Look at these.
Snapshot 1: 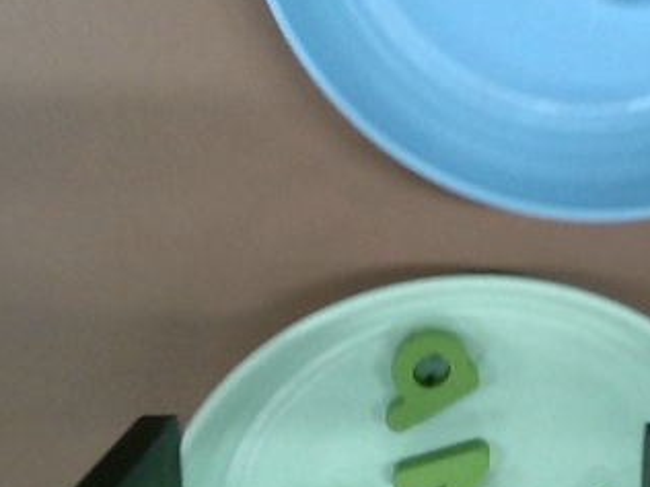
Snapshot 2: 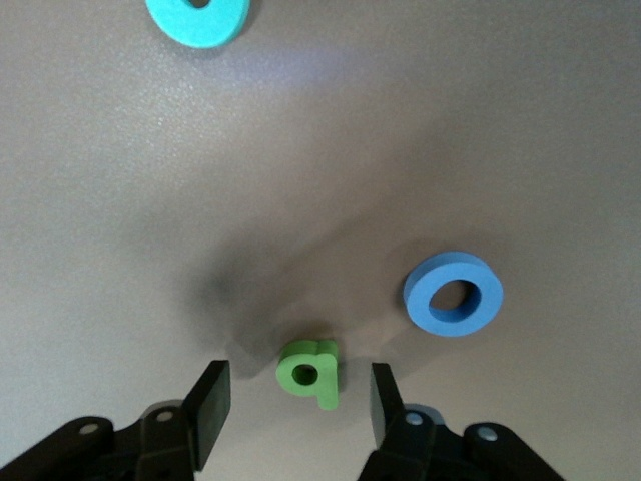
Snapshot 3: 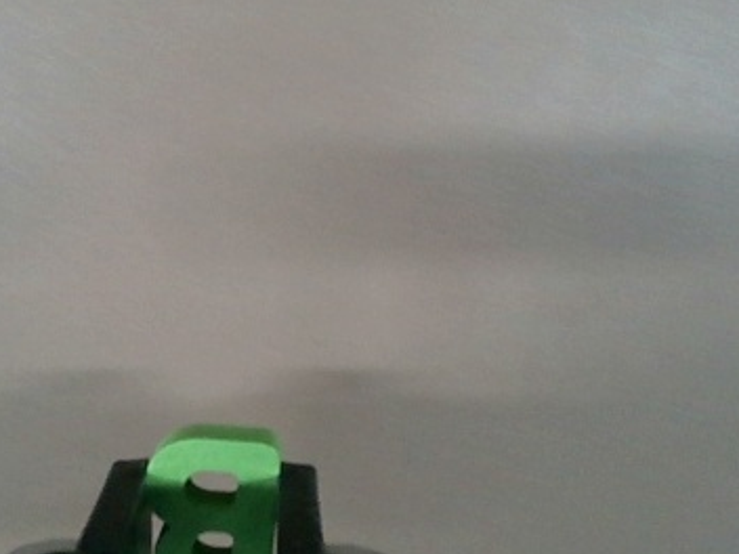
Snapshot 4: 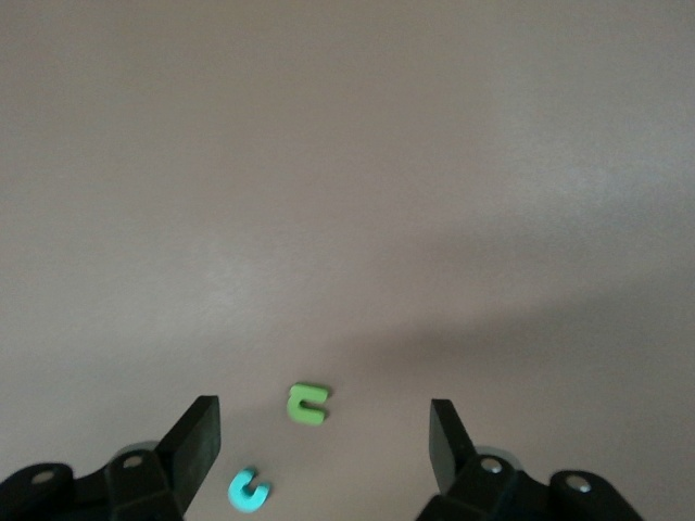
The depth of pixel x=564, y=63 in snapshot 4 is 28cm.
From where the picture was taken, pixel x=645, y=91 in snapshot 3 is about 21cm away.
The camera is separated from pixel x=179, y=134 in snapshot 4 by 30cm.
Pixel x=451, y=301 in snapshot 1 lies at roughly 23cm from the camera.
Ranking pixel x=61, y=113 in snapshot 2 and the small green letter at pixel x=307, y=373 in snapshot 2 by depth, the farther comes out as the small green letter at pixel x=307, y=373 in snapshot 2.
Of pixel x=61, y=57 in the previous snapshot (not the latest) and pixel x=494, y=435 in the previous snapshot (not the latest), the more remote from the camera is pixel x=494, y=435 in the previous snapshot (not the latest).
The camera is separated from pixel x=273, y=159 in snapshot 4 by 29cm.
